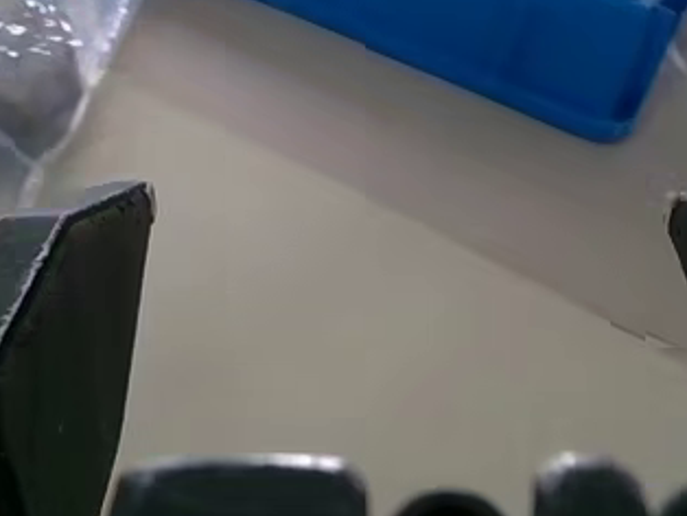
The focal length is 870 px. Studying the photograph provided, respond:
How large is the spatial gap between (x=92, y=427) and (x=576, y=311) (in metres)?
0.186

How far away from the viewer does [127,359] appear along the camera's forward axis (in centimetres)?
9.2

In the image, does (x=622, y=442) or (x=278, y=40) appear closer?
(x=622, y=442)

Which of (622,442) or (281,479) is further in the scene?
(622,442)

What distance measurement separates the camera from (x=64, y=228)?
0.077 m

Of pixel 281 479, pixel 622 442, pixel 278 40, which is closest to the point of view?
pixel 281 479

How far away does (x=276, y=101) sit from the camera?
294mm

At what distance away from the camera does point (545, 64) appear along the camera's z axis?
1.037 ft

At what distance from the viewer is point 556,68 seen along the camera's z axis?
315 mm

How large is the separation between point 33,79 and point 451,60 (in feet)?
0.533

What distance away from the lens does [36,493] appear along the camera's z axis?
6.6 cm

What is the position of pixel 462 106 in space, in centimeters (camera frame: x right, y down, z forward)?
(4.5, -5.8, 32.3)

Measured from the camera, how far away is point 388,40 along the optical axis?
338 millimetres

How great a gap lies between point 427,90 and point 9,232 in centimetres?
26.5

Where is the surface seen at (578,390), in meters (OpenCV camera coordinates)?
(0.059, 0.033, 0.220)

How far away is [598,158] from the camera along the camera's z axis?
31.3 centimetres

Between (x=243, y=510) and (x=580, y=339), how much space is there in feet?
0.639

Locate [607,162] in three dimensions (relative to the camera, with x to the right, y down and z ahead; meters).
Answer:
(0.097, -0.035, 0.313)

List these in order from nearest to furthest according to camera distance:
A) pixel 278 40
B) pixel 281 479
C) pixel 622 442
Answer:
pixel 281 479 → pixel 622 442 → pixel 278 40

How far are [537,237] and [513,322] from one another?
4.3 centimetres

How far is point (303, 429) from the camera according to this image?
19.4cm

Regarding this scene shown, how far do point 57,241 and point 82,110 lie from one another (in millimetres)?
189

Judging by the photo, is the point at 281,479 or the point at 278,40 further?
the point at 278,40
